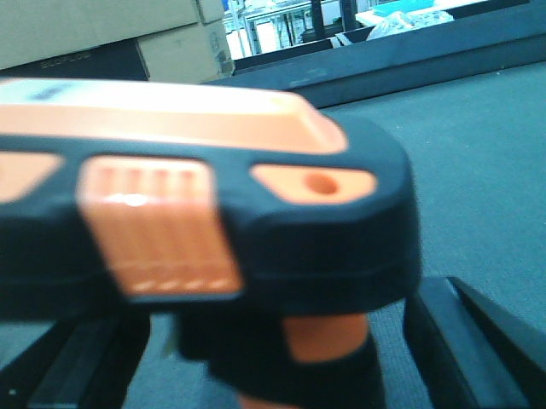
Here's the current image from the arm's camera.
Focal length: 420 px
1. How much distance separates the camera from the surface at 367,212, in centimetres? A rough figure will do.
roughly 7 centimetres
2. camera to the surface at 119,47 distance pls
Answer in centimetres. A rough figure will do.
roughly 68 centimetres
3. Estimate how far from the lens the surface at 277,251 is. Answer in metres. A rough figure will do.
roughly 0.08 metres
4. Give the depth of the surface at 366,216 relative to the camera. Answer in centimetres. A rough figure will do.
roughly 7 centimetres
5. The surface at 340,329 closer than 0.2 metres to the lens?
yes
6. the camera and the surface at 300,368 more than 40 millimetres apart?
yes
